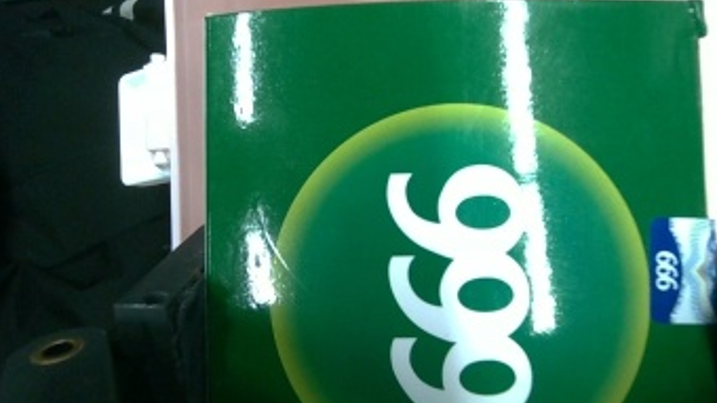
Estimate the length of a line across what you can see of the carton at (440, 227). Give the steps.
Physical span ≈ 7.5 cm
Edges: (207, 227), (711, 227)
Apparent span = 711 - 207 = 504 px
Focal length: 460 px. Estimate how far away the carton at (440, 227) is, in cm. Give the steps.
Depth = focal length * physical span / apparent span = 460 * 7.5 / 504 = 6.8 cm
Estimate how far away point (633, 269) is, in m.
0.067
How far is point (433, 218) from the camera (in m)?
0.067
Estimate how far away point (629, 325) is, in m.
0.067
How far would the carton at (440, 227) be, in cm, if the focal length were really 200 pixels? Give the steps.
Depth = focal length * physical span / apparent span = 200 * 7.5 / 504 = 3.0 cm
